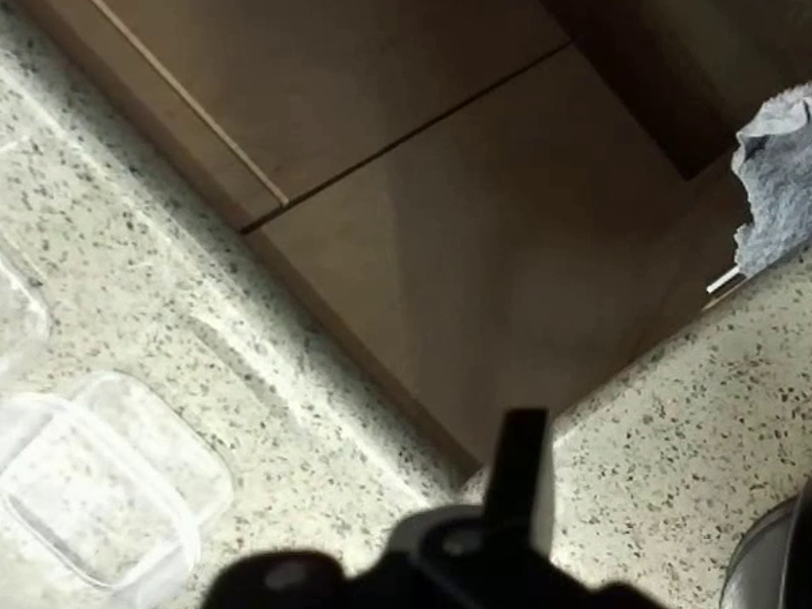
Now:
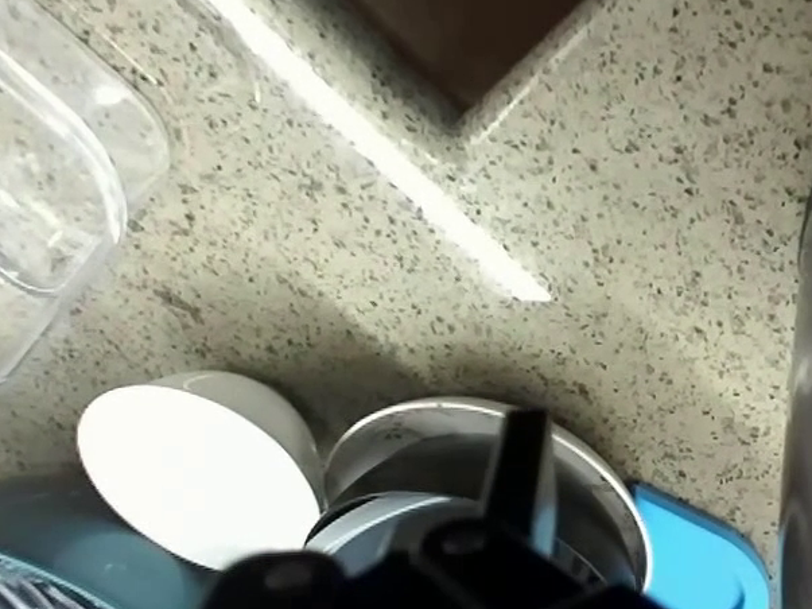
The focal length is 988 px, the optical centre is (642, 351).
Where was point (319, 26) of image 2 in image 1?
[363, 418]
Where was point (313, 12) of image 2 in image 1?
[359, 409]
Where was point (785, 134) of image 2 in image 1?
[709, 521]
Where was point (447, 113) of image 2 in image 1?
[454, 481]
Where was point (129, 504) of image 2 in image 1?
out of view
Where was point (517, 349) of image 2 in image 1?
out of view
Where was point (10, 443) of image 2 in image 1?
out of view
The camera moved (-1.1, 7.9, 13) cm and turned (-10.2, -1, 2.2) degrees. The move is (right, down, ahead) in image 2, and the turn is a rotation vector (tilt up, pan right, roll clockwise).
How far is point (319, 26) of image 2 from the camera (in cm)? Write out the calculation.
In image 1: (363, 418)
Lens distortion: small
Corrected for the turn = (363, 418) rotated by (10.2, 1, -2.2) degrees = (380, 252)
Disparity in y = 252 - 26 = 226 px
Pixels from centre = 252 - 351 = -99 px
Depth = (focal length * move down - pixels from centre * move ahead) / disparity = (988 * 7.9 - (-99) * 13) / 226 = (7805.2 - (-1287)) / 226 = 9092.2 / 226 = 40.2 cm
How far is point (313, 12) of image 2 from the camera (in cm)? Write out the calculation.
In image 1: (359, 409)
Lens distortion: small
Corrected for the turn = (359, 409) rotated by (10.2, 1, -2.2) degrees = (375, 243)
Disparity in y = 243 - 12 = 231 px
Pixels from centre = 243 - 351 = -108 px
Depth = (focal length * move down - pixels from centre * move ahead) / disparity = (988 * 7.9 - (-108) * 13) / 231 = (7805.2 - (-1404)) / 231 = 9209.2 / 231 = 39.9 cm
